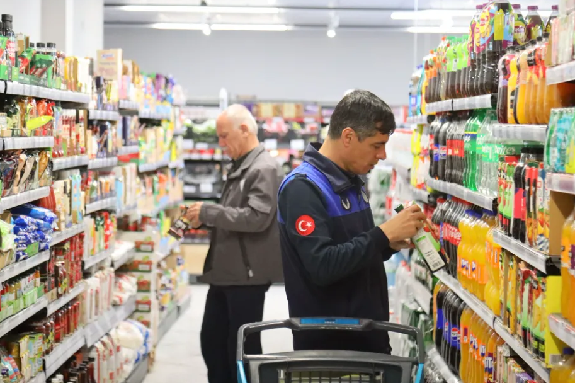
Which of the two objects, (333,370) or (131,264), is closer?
(333,370)

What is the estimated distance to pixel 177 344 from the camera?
284 inches

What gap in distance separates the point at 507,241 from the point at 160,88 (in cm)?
535

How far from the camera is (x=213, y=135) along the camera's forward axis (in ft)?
36.2

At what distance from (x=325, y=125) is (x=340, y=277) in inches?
313

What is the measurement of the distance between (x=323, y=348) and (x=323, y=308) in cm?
14

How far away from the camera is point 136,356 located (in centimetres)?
576

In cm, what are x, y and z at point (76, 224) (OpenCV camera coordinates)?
(-124, 19, 451)

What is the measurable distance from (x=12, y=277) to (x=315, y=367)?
1.99 metres

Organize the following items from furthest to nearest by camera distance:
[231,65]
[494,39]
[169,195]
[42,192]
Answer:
[231,65], [169,195], [42,192], [494,39]

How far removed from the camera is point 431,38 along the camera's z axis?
46.5 ft

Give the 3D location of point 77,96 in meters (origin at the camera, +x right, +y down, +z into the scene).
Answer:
(-1.22, -0.55, 4.45)

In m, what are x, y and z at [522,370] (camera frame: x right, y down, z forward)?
(0.82, 0.62, 2.69)

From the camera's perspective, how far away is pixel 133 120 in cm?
623

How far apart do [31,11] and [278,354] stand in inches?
230

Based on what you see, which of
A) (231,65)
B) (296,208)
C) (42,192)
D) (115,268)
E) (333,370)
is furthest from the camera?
(231,65)

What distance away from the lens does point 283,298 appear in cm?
960

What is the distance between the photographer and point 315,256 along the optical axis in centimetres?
258

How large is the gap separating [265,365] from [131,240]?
4532 millimetres

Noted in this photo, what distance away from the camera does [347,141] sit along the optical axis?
272 cm

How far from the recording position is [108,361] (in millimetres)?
5021

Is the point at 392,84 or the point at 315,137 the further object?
the point at 392,84

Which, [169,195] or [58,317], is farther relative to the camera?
[169,195]
